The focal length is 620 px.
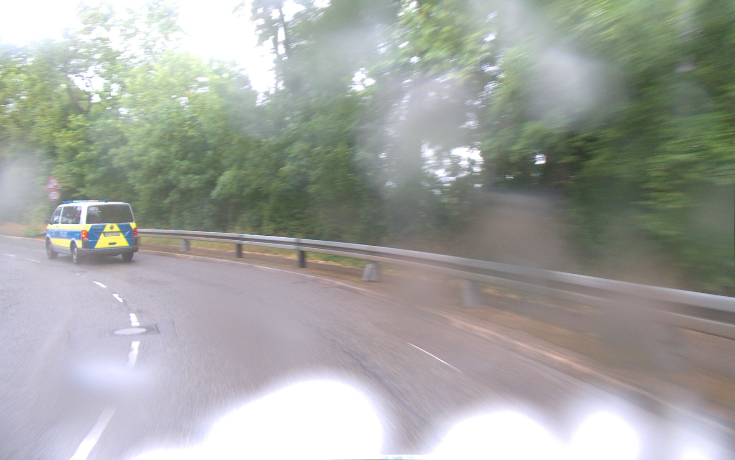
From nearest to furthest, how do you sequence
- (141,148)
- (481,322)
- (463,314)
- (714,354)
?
(714,354)
(481,322)
(463,314)
(141,148)

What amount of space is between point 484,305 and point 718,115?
13.4 ft

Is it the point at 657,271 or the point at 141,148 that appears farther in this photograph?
the point at 141,148

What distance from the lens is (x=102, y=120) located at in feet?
104

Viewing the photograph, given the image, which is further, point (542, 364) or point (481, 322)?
point (481, 322)

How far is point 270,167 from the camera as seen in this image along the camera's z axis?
69.8 ft

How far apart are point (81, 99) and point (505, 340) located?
36.4 meters

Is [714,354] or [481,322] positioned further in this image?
[481,322]

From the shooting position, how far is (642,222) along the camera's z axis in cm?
898

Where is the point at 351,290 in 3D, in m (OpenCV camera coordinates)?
(-0.44, 1.24, 12.56)

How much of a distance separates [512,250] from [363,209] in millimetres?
9073

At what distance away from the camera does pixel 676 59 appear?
969 centimetres

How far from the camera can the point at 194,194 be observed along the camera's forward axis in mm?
30223

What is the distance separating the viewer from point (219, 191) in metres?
24.5

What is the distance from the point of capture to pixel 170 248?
935 inches

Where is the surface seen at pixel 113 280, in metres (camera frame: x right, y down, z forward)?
(-6.77, 1.34, 16.09)

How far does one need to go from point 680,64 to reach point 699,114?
0.87m

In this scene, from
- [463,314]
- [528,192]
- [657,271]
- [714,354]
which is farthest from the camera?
[528,192]

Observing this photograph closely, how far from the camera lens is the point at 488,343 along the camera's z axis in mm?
7461

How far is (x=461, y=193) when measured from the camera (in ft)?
54.2

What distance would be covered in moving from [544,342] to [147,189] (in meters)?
24.2

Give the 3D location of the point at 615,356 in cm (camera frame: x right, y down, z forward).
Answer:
(235, 121, 602)

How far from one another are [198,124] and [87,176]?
8.26 meters
